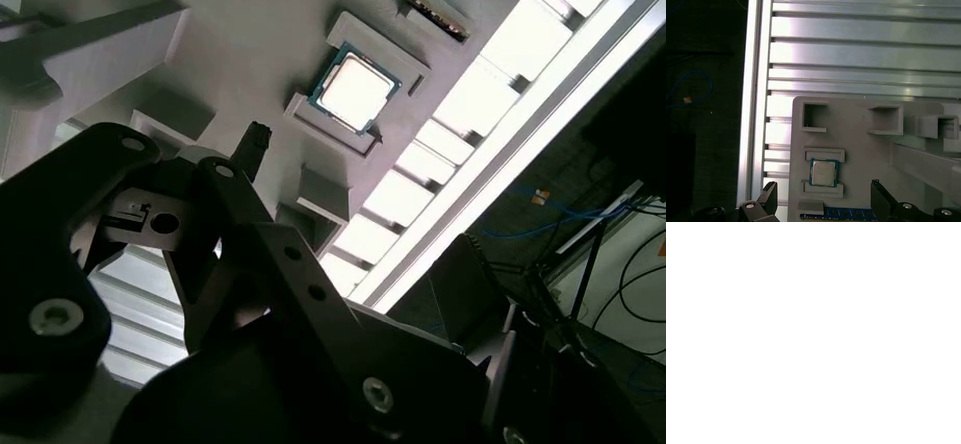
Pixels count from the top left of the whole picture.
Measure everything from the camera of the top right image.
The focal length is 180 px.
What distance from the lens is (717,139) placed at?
113.3 cm

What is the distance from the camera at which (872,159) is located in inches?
10.18

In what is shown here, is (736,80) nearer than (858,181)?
No

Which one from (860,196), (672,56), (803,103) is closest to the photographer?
(803,103)

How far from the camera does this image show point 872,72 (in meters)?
0.272

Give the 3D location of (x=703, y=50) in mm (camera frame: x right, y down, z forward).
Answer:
(-707, -403, 1163)

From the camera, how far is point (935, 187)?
0.163m

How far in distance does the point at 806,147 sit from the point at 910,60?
0.656ft

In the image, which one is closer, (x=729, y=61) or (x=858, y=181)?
(x=858, y=181)

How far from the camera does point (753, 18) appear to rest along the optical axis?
0.274 metres

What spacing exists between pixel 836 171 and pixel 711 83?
1.169 metres

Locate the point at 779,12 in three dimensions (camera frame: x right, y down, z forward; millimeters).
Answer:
(-53, -154, 279)

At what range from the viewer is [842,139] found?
0.260m

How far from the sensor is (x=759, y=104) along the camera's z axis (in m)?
0.270

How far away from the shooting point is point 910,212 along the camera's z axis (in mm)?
93

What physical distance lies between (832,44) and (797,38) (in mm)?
54

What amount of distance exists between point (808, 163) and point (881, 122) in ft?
0.389

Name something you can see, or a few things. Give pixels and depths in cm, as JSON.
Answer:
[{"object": "circuit strip", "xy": [845, 214], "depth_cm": 24.3}]
